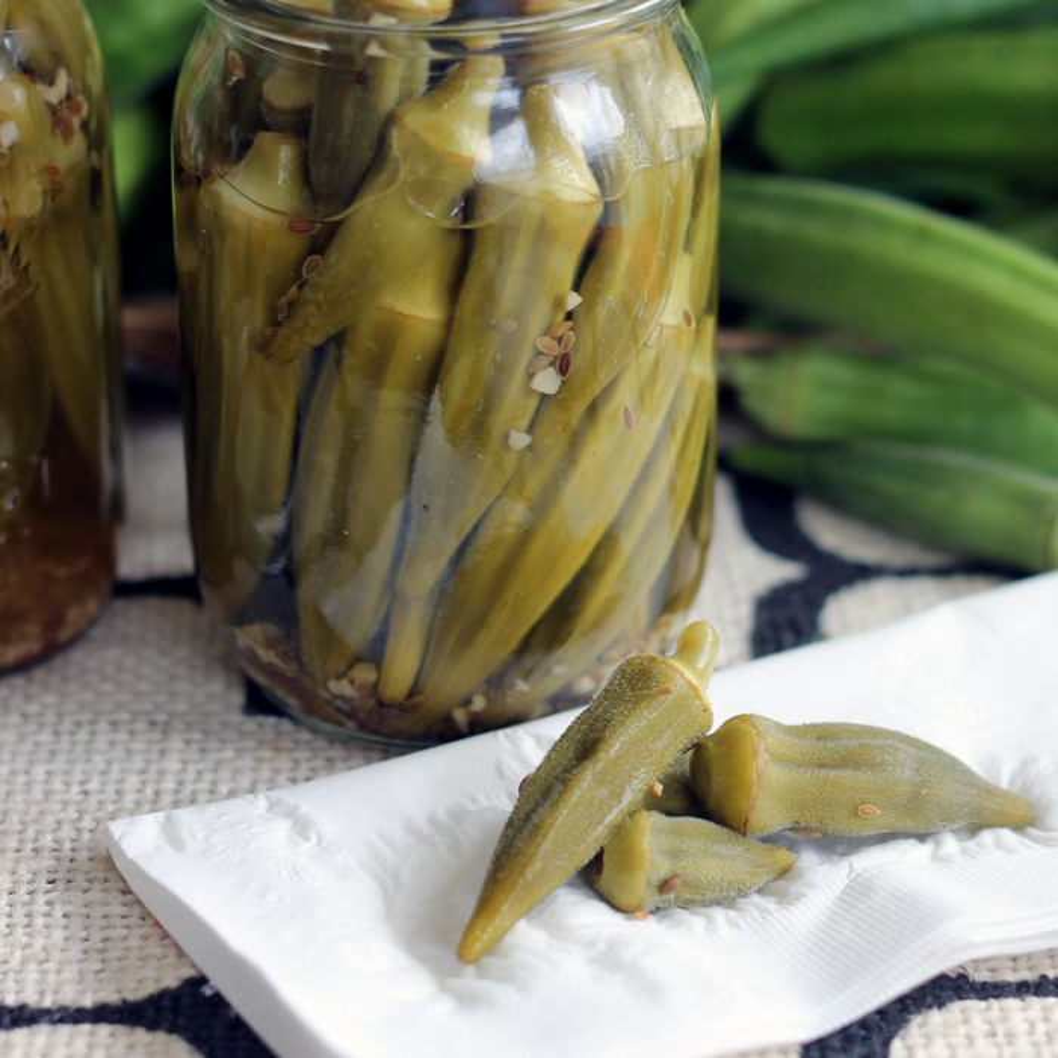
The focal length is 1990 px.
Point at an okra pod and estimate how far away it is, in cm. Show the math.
Pixel: (493, 361)
Edges: (389, 702), (566, 94)
Apparent size = sqrt((566 - 389)^2 + (702 - 94)^2) = 633 px
True size ≈ 9.3 cm
Depth = focal length * true size / apparent size = 1990 * 9.3 / 633 = 29.2 cm
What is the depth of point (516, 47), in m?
0.28
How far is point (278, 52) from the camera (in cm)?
29.1
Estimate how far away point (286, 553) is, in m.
0.32
